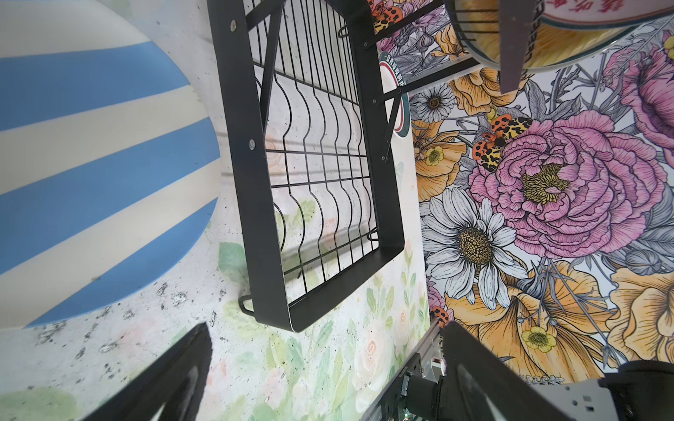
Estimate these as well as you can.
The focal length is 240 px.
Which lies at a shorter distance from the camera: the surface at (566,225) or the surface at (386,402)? surface at (386,402)
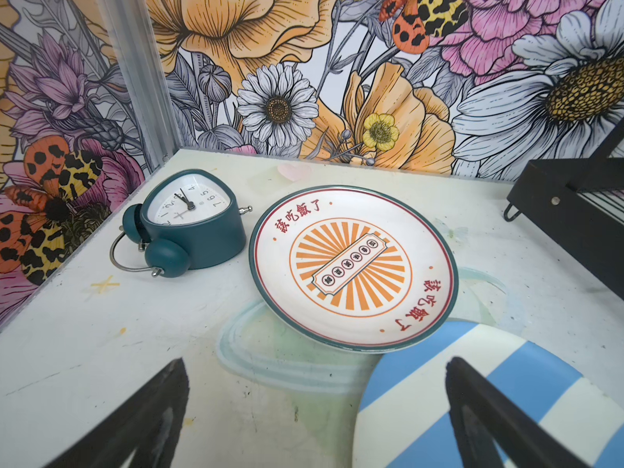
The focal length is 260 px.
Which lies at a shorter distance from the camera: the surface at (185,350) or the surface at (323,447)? surface at (323,447)
